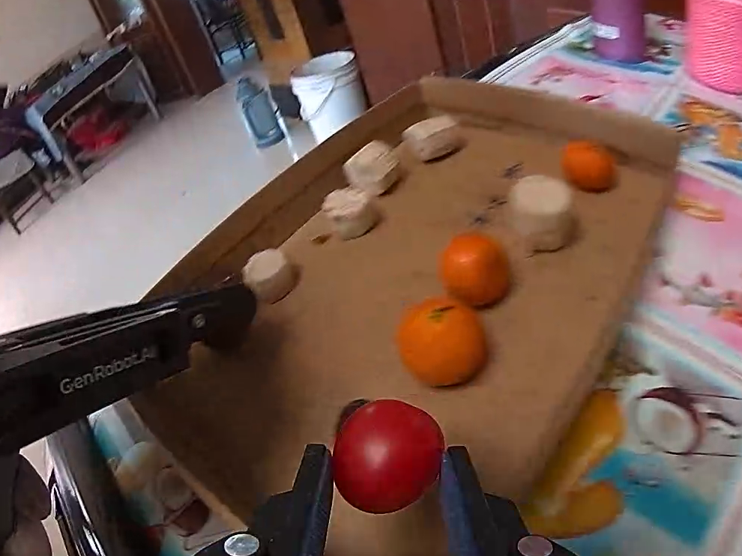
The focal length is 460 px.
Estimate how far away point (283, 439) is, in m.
0.20
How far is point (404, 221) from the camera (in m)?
0.26
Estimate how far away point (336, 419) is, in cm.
19.4
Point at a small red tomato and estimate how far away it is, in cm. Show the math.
Location: (386, 454)
Edges: (373, 514), (400, 400)
Span in the image = √((400 - 373)² + (514 - 400)²) = 117 px
Real span ≈ 3.2 cm
Depth = focal length · real span / span in the image = 460 · 3.2 / 117 = 12.6 cm
